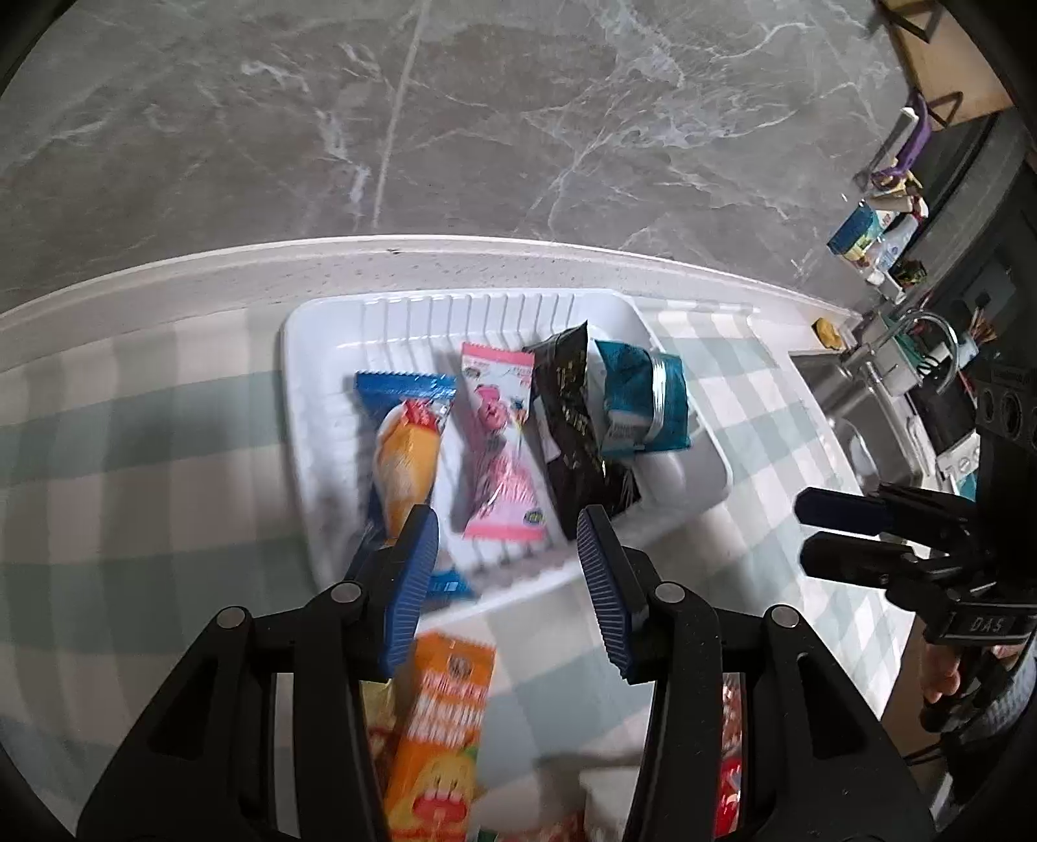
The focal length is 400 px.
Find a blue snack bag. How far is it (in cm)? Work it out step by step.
Pixel: (646, 393)
Opposite edges: (641, 347), (646, 451)
Size in pixels = sqrt((646 - 641)^2 + (451 - 347)^2) = 104 px
Physical size: about 7.2 cm
Distance from the camera = focal length * physical size / size in pixels = 400 * 7.2 / 104 = 27.7 cm
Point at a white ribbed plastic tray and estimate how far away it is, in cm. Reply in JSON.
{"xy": [340, 337], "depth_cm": 24.3}
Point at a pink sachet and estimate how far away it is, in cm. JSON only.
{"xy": [498, 378], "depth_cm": 24.8}
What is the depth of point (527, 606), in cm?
20.1
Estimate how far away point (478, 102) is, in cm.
17.3
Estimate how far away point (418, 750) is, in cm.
12.0
